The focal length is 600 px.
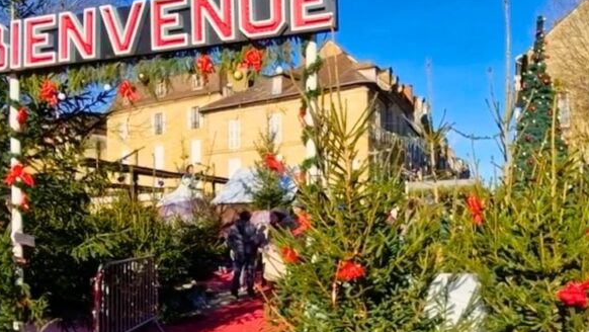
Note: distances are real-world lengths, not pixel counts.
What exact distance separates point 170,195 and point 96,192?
11925 mm

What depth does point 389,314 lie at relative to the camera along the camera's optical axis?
418 cm

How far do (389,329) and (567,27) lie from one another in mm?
18218

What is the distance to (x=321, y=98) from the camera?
456cm

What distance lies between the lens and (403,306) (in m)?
4.18

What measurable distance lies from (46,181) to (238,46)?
8.15ft

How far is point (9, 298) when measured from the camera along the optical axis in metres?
5.55

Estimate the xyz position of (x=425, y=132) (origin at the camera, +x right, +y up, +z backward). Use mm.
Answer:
(1178, 303, -5314)

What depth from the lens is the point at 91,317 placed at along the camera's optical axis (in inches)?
266

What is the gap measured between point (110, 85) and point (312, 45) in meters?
2.19

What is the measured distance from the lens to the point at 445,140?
17.7 ft

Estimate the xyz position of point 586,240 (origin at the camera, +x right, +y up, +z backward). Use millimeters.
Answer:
(1954, -497, -3881)

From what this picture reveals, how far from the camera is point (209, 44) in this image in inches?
212

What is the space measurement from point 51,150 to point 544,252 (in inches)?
191

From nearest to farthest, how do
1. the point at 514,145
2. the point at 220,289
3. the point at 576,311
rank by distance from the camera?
the point at 576,311 → the point at 514,145 → the point at 220,289

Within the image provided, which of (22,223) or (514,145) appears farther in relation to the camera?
(22,223)

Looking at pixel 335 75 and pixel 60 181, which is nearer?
pixel 335 75

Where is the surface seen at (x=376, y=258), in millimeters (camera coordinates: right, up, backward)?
(585, -655, -4175)

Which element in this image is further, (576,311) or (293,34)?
(293,34)

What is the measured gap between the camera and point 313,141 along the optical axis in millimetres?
4474

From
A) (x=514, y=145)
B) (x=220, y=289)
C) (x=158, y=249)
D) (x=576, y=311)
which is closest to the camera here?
(x=576, y=311)

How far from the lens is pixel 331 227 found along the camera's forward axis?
13.8 ft

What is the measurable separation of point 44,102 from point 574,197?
503cm
